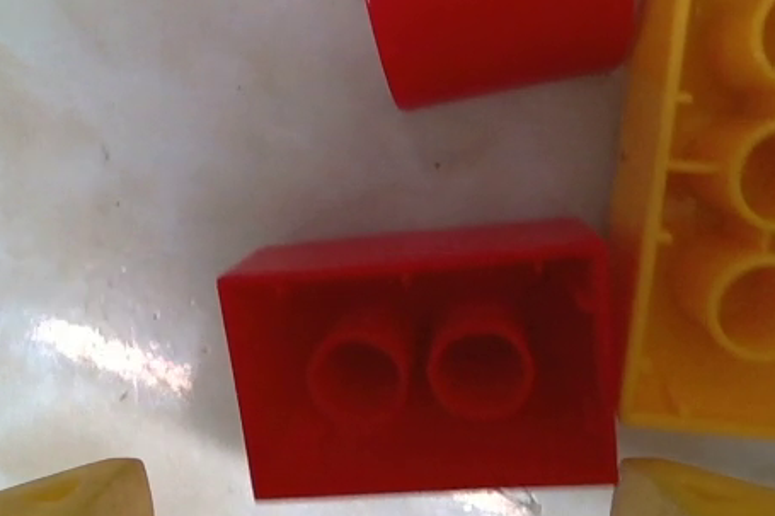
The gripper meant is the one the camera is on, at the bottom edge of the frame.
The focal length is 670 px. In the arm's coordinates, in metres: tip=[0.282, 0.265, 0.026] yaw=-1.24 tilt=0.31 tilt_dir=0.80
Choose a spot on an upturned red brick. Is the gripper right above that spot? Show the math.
Upturned red brick: at (421, 360)
Spot straight below the gripper: (382, 491)
Error right in the picture: about 0.004 m
Error up in the picture: about 0.019 m
Picture right, in the arm's axes = (cos(yaw), sin(yaw)) = (cos(-1.24), sin(-1.24)) = (0.325, -0.946)
Picture up, in the arm's axes = (-sin(yaw), cos(yaw)) = (0.946, 0.325)
Move = error right * picture right + error up * picture up = 0.004 * (0.325, -0.946) + 0.019 * (0.946, 0.325) = (0.019, 0.002) m
New position = tip + move = (0.282, 0.265) + (0.019, 0.002) = (0.301, 0.267) m
Length of the move = sqrt(0.019^2 + 0.002^2) = 0.019 m
Lined up (within 0.02 m)? 0.019 < 0.02, so yes
